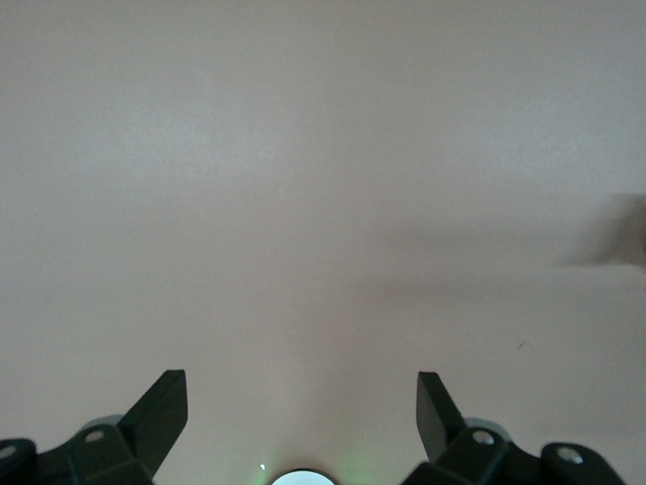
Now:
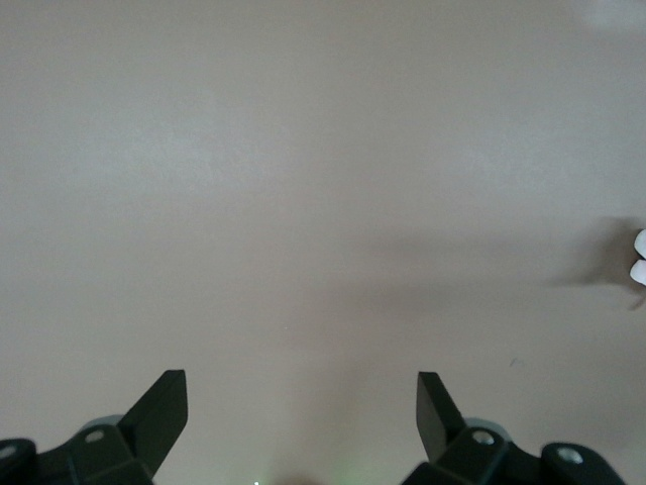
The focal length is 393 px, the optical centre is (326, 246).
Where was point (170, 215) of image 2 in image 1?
[170, 200]
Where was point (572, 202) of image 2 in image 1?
[583, 179]
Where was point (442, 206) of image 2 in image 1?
[446, 185]
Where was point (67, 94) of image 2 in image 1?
[65, 79]
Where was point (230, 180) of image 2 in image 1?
[229, 163]
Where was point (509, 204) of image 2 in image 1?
[516, 182]
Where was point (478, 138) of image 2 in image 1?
[483, 114]
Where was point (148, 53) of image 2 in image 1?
[144, 35]
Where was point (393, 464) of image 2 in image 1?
[399, 448]
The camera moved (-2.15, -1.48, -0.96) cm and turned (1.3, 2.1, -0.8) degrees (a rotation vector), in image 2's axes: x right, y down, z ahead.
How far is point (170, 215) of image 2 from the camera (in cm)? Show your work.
In image 1: (170, 200)
Lens distortion: small
Corrected for the turn = (170, 200) rotated by (-1.3, -2.1, 0.8) degrees = (154, 206)
Shift in x = 154 - 170 = -16 px
Pixels from centre = 154 - 326 = -172 px
Depth = (focal length * move right - pixels from centre * move ahead) / shift = (393 * (-2.15) - (-172) * (-0.96)) / (-16) = (-844.95 - 165.12) / (-16) = -1010.07 / (-16) = 63.1 cm
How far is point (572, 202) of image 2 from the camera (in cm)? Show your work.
In image 1: (583, 179)
Lens distortion: small
Corrected for the turn = (583, 179) rotated by (-1.3, -2.1, 0.8) degrees = (563, 193)
Shift in x = 563 - 572 = -9 px, too small to triangulate
Depth: about 66.9 cm
